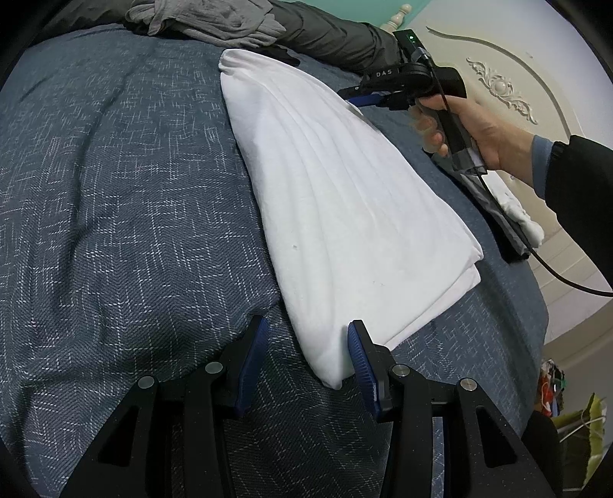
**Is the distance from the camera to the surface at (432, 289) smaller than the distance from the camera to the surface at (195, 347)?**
no

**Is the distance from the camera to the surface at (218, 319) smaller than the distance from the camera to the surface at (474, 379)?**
yes

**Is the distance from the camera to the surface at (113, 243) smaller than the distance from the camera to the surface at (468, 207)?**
yes

